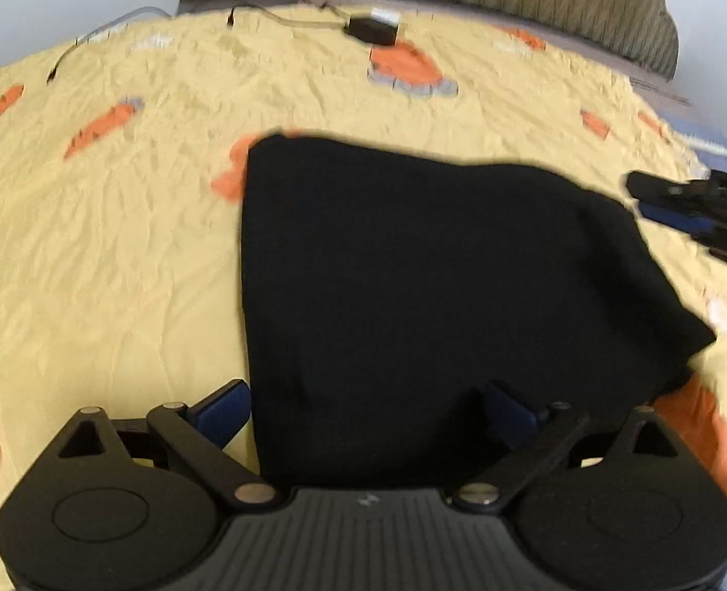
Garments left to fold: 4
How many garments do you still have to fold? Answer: I still have 4 garments to fold.
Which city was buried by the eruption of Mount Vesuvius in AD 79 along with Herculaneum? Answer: Pompeii was buried along with Herculaneum.
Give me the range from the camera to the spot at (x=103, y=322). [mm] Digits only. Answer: 174
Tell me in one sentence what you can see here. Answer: A folded black cloth garment lies on a yellow cover with orange carrot-like prints, with an open gripper at the bottom, part of another dark device at the right, and a small black block and cables at the top.
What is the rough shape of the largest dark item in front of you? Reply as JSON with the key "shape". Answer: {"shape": "four-sided, roughly a trapezoid"}
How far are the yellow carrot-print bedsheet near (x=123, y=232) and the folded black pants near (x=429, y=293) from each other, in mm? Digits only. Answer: 196
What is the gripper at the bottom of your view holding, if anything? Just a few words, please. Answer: Nothing, its jaws are open
